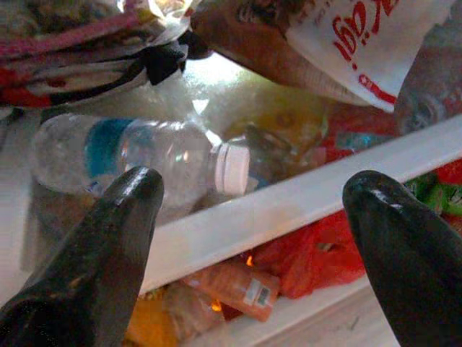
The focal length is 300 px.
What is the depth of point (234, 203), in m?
0.180
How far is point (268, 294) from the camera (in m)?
0.324
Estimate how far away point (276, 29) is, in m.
0.261
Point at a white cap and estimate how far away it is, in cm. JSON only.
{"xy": [232, 170], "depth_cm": 16.8}
